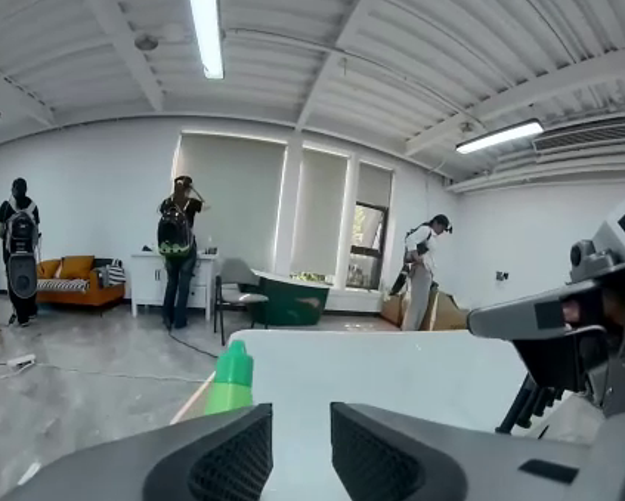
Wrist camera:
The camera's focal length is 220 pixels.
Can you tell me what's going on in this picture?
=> Gripper jaws point over a white tabletop in a bright room where three people wearing gear on their backs stand in different spots near the walls.
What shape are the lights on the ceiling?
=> Long, thin rectangles
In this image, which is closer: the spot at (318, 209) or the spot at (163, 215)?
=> The spot at (163, 215) is closest.
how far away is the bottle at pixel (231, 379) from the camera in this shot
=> About 0.13 m from the camera.
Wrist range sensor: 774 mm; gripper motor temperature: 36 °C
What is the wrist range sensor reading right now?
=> The wrist range sensor reads 774 mm.
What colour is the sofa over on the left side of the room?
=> Orange
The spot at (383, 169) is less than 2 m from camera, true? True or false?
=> False
